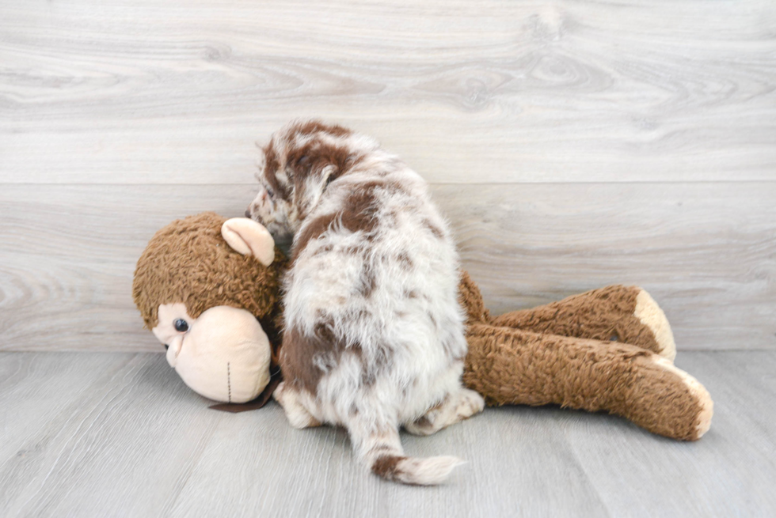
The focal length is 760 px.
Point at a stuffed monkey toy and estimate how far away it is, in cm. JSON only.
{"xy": [497, 359], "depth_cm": 65.4}
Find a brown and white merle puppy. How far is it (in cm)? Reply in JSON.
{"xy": [365, 298], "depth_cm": 58.0}
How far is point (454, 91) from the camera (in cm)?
69.8
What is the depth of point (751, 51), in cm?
69.6
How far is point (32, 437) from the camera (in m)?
0.621
